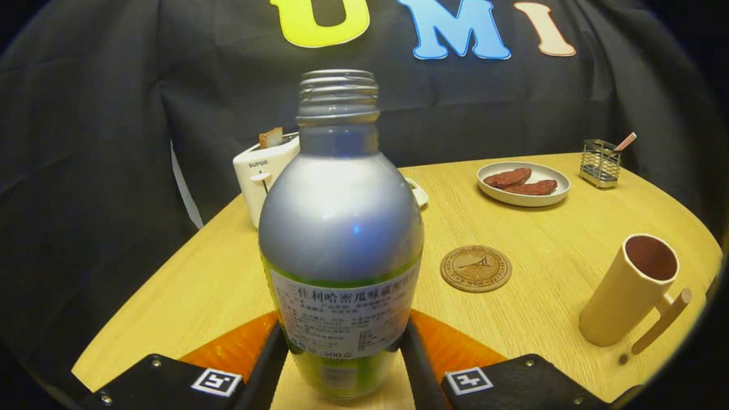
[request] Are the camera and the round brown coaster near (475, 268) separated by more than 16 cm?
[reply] yes
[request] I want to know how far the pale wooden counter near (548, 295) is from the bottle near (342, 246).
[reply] 27.0 cm
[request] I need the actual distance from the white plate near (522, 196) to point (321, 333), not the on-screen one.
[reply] 41.2 cm
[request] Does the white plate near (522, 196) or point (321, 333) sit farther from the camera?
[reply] the white plate near (522, 196)
